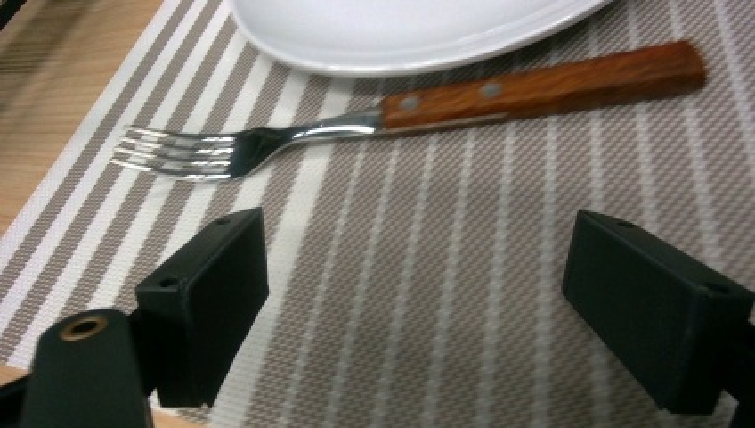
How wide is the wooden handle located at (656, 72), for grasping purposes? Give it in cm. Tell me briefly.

The wooden handle located at (656, 72): about 1.4 cm.

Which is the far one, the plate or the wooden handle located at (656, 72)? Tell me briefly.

The plate, by depth.

